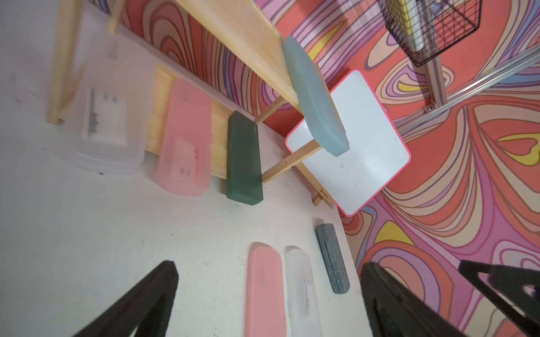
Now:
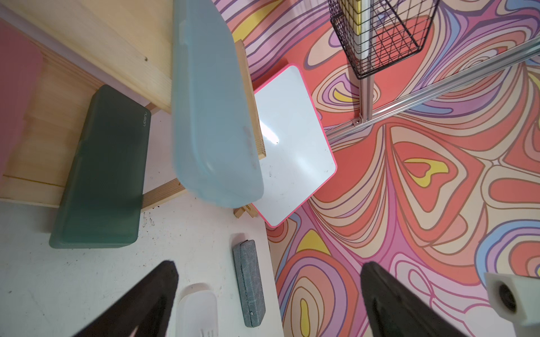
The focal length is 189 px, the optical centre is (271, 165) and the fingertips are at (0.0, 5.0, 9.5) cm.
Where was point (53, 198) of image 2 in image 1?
[223, 173]
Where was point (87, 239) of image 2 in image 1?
[242, 194]
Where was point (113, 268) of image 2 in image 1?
[249, 219]
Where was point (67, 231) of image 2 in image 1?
[234, 188]
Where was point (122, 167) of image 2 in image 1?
[250, 157]
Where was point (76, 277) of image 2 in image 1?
[235, 219]
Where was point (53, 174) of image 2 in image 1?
[221, 161]
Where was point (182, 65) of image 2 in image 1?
[301, 84]
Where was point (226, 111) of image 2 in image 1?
[323, 104]
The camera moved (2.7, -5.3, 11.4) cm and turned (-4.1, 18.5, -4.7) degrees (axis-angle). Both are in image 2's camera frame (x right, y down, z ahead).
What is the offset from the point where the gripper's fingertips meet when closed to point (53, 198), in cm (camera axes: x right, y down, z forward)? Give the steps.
Same point in image 1: (223, 173)
Lens distortion: small
With the camera's turn undone = (223, 173) rotated by (4.1, -18.5, 4.7) degrees = (149, 152)
Shift in x = 149 - 53 = 96 px
Pixels from centre = 149 - 271 = -122 px
Depth = (focal length · move right - pixels from centre · move ahead) / shift = (189 · 2.7 - (-122) · 11.4) / 96 = (510.3 - (-1390.8)) / 96 = 1901.1 / 96 = 19.8 cm
Right of the camera ≈ -22.9 cm
Down from the camera ≈ 3.2 cm
From the fingertips = (right, down, depth) - fingertips = (-22.9, 3.2, 19.8) - (0.0, 5.0, 9.5) = (-22.9, -1.8, 10.3) cm
If I closed now, would that point be between the fingertips? no
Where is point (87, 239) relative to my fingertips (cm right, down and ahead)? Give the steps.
Same point in image 1: (242, 194)
Lens distortion: small
With the camera's turn undone = (242, 194) rotated by (4.1, -18.5, 4.7) degrees = (172, 177)
Shift in x = 172 - 87 = 85 px
Pixels from centre = 172 - 271 = -99 px
Depth = (focal length · move right - pixels from centre · move ahead) / shift = (189 · 2.7 - (-99) · 11.4) / 85 = (510.3 - (-1128.6)) / 85 = 1638.9 / 85 = 19.3 cm
Right of the camera ≈ -18.8 cm
Down from the camera ≈ 7.1 cm
From the fingertips = (right, down, depth) - fingertips = (-18.8, 7.1, 19.3) - (0.0, 5.0, 9.5) = (-18.8, 2.1, 9.8) cm
If I closed now, would that point be between the fingertips? no
